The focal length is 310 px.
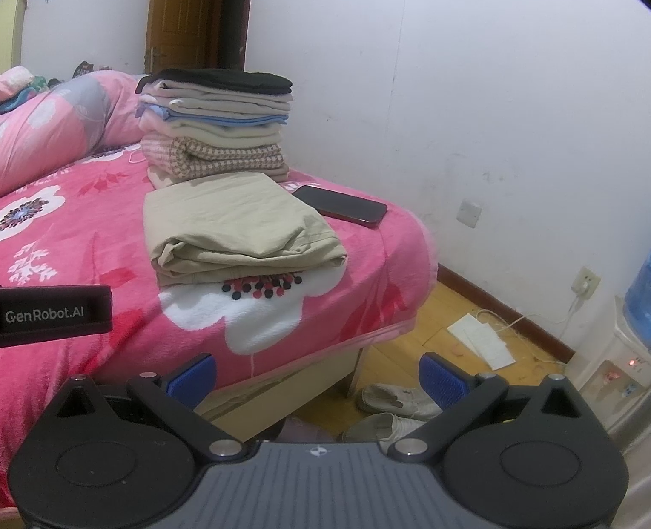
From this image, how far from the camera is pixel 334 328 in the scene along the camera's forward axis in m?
0.422

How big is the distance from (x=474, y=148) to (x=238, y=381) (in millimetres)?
1068

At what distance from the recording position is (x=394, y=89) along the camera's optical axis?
1.150 metres

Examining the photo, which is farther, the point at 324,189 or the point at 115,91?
the point at 115,91

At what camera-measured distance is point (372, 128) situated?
51.10 inches

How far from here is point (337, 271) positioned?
0.407m

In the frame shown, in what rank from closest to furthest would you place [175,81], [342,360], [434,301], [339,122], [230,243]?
1. [230,243]
2. [175,81]
3. [342,360]
4. [434,301]
5. [339,122]

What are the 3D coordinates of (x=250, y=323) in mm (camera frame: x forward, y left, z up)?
(333, 81, -64)

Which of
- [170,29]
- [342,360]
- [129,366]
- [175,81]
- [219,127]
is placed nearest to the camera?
[129,366]

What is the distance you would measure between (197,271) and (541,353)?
117.2cm

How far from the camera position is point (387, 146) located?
1277mm

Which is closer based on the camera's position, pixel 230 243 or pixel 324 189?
pixel 230 243

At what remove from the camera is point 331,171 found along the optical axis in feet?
5.082

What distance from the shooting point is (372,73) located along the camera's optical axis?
3.907 feet

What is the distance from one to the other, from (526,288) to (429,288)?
2.377 ft

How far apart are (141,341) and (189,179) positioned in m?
0.313

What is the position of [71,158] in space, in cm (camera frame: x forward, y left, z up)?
(66.7, 72.8, 31.9)

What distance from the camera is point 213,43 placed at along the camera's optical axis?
6.914 feet

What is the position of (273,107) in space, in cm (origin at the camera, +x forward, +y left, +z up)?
(50.7, 8.8, 27.7)

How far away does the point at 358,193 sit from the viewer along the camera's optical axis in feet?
1.859

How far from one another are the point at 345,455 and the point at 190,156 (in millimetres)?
534

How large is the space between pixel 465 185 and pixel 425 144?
226mm

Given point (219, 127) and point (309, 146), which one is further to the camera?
point (309, 146)
